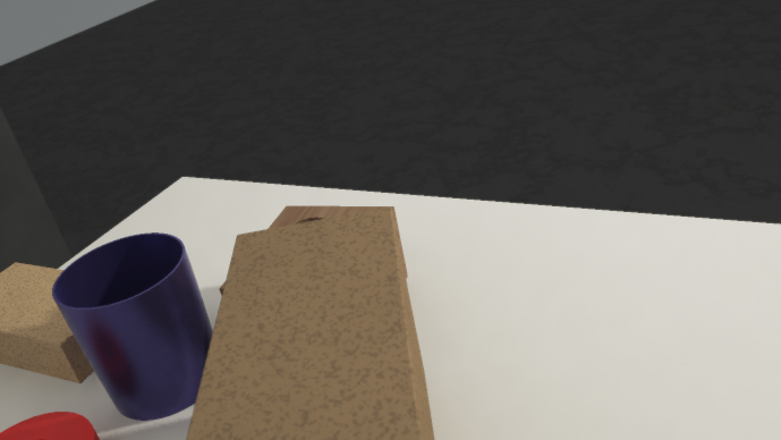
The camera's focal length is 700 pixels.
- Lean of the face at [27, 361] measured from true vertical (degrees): 0
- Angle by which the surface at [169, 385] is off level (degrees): 87
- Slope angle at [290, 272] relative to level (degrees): 0
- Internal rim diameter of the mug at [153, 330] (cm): 7.0
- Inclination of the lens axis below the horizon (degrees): 30
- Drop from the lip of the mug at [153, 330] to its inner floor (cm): 7.8
